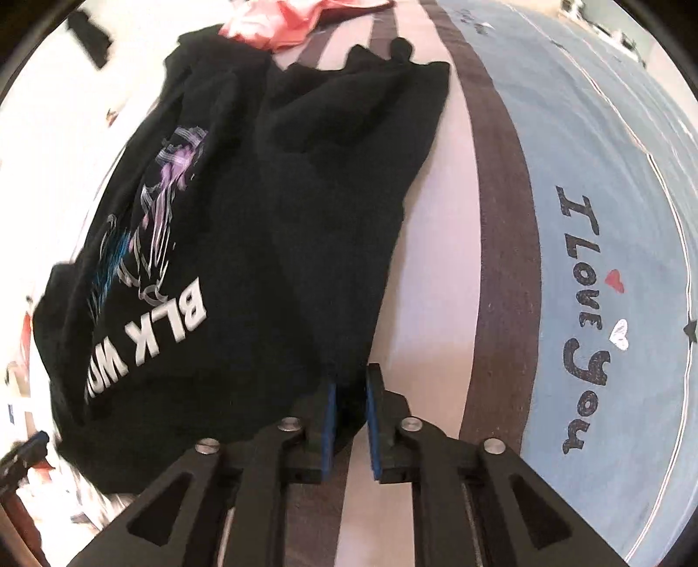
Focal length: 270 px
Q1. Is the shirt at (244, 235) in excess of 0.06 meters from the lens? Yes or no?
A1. yes

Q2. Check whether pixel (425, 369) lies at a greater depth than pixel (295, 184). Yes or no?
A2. no

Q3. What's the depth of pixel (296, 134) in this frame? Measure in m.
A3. 0.151 meters

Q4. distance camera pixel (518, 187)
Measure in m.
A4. 0.133 meters

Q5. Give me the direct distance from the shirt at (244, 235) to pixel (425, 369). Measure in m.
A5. 0.119 meters

